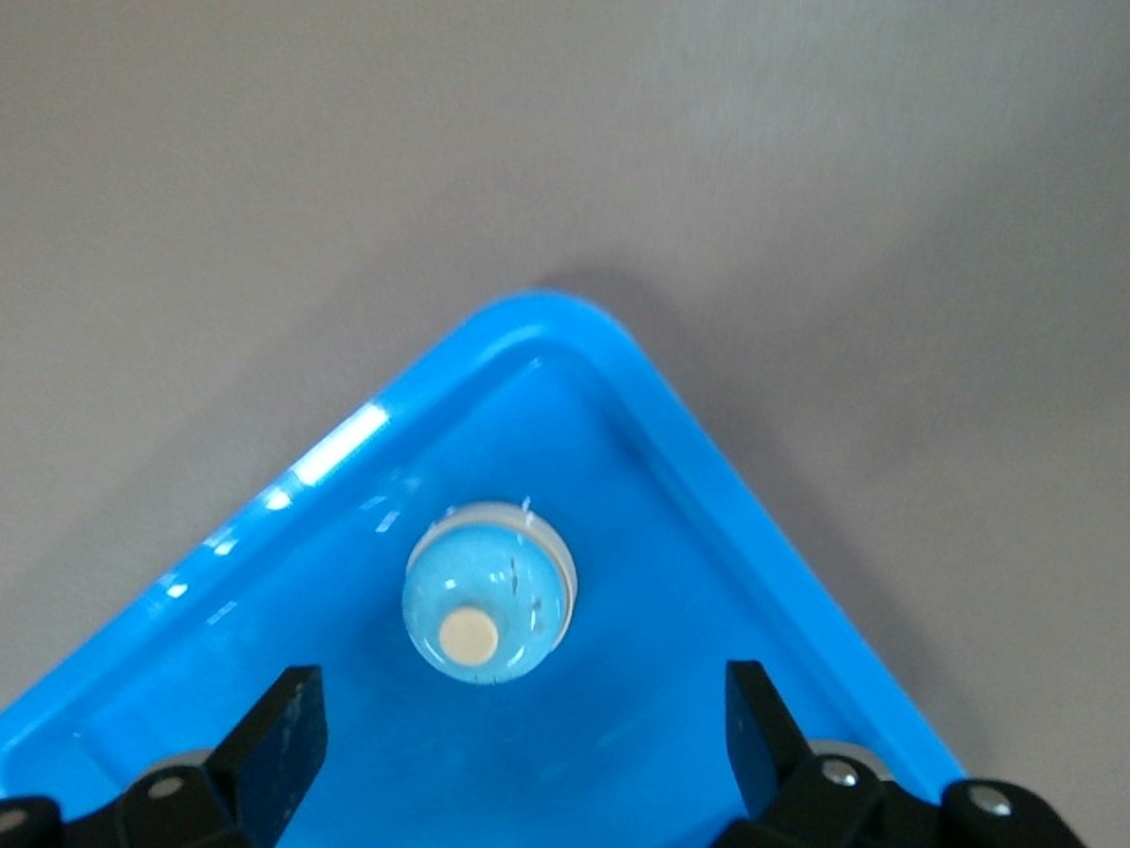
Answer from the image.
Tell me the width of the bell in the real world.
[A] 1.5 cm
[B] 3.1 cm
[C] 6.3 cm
[C]
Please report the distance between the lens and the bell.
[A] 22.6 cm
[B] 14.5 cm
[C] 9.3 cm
[A]
